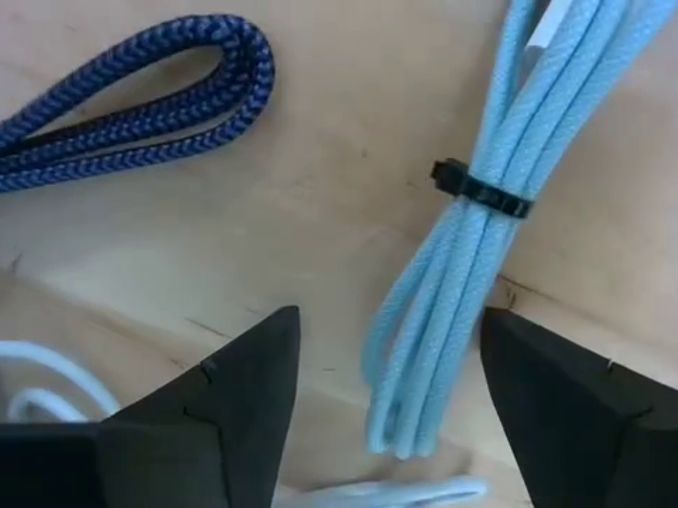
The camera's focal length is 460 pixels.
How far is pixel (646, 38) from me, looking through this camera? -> 0.076 meters
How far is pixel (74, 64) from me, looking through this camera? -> 0.091 meters
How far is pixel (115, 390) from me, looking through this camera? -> 0.113 meters
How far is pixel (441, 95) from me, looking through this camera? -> 0.086 meters
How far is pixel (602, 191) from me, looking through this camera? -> 0.088 meters
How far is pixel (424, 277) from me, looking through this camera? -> 0.093 meters
